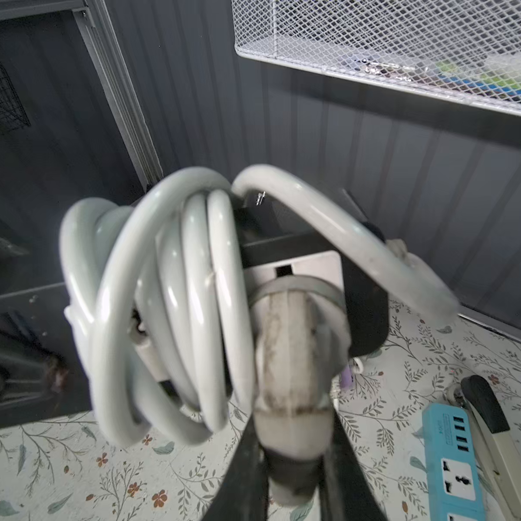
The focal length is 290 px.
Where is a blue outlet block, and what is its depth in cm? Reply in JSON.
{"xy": [456, 500], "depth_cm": 33.0}
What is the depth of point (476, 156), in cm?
39.0
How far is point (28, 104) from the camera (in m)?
0.526
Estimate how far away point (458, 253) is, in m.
0.491
